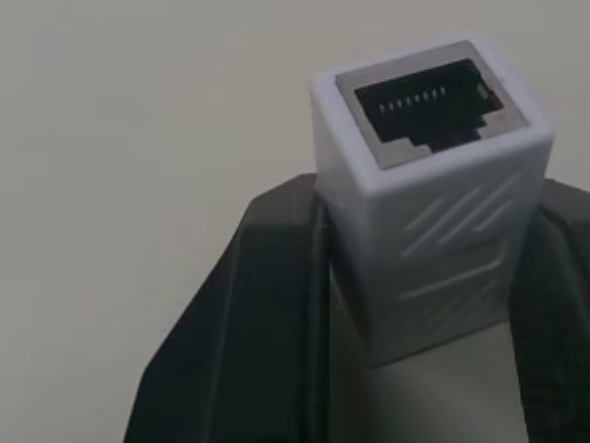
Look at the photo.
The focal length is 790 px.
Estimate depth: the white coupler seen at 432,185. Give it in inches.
3 inches
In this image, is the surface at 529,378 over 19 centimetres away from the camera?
Nope
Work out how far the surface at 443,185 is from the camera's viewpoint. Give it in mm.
73 millimetres
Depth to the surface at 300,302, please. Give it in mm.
70 millimetres
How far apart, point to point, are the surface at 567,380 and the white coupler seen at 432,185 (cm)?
2 centimetres
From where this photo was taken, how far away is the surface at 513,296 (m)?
0.09 metres
